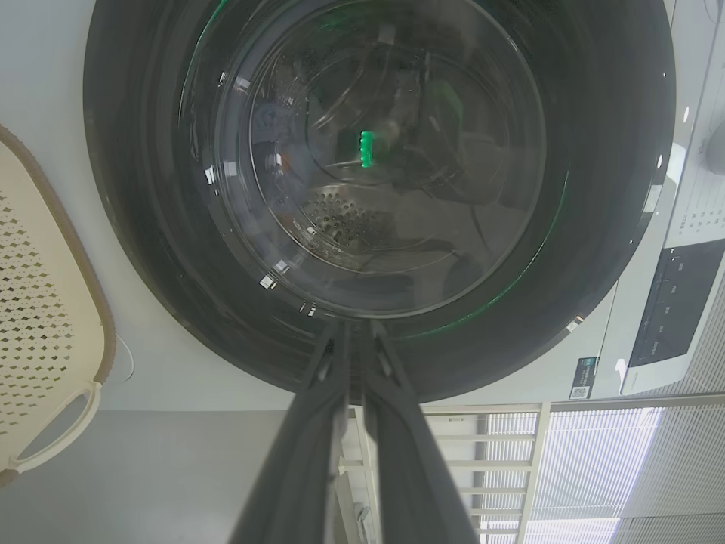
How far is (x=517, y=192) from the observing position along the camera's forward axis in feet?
1.21

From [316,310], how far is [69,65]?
34.7cm

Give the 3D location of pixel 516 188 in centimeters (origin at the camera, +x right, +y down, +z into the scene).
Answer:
(15.4, -8.3, 36.9)

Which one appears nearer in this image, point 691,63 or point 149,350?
point 691,63

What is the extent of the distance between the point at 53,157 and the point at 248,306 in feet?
0.84

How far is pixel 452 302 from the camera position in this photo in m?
0.41

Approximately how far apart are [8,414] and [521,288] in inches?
20.14

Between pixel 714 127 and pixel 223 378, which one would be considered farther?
pixel 223 378

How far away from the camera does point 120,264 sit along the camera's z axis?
43.6 cm

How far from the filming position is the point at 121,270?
0.44 metres

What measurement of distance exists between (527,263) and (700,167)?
0.580ft

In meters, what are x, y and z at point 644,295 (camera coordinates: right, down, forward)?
(0.297, 0.025, 0.377)

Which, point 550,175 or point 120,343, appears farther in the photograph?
point 120,343

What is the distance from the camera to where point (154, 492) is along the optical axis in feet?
2.26

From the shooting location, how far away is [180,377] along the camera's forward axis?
49.0 cm

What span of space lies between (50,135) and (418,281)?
0.42 metres

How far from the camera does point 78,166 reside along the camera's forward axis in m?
0.39

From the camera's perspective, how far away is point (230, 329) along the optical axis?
40.8 cm

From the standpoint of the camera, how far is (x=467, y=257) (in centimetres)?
40.2

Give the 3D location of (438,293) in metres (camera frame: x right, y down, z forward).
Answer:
(0.085, 0.025, 0.411)

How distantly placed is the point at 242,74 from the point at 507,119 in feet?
0.83
